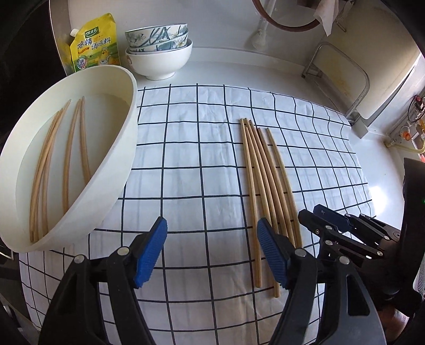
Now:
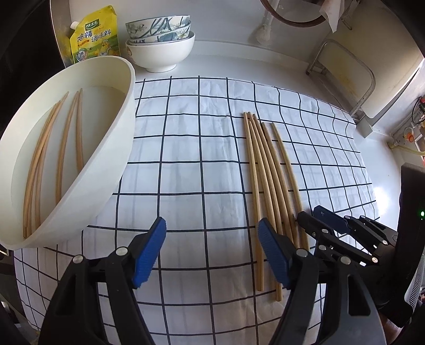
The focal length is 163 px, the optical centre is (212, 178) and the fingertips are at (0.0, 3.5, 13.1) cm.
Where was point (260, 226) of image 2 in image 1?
[258, 226]
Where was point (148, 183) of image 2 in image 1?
[151, 188]
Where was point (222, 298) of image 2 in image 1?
[223, 295]
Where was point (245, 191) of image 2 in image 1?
[242, 194]
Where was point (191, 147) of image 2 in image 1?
[190, 153]
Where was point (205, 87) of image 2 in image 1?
[203, 95]
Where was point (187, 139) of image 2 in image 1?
[187, 146]
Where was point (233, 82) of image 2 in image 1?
[230, 89]
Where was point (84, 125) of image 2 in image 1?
[87, 132]
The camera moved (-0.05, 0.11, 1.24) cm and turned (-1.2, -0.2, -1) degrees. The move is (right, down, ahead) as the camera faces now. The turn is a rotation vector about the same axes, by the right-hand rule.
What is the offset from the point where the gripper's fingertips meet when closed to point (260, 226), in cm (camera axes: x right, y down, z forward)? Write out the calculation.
Same point in image 1: (258, 226)
Lens distortion: small
Without the rotation = (258, 226) rotated by (1.2, 0.2, 1) degrees = (258, 223)
Shift in y = 223 − 226 = -3 px, too small to triangulate
Estimated depth ≈ 11.3 cm
Right of the camera ≈ 3.5 cm
Down from the camera ≈ 3.6 cm
From the fingertips = (right, down, depth) − fingertips = (3.5, 3.6, 11.3) − (0.0, 3.5, 13.1) = (3.5, 0.1, -1.8) cm
Between the fingers? maybe
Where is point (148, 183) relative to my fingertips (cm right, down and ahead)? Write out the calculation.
Same point in image 1: (151, 188)
Lens distortion: small
Without the rotation = (151, 188) rotated by (1.2, 0.2, 1) degrees = (152, 184)
Shift in x = 152 − 148 = 4 px, too small to triangulate
Estimated depth ≈ 17.0 cm
Right of the camera ≈ -7.0 cm
Down from the camera ≈ 0.6 cm
From the fingertips = (right, down, depth) − fingertips = (-7.0, 0.6, 17.0) − (0.0, 3.5, 13.1) = (-7.0, -2.9, 3.9) cm
Between the fingers? no
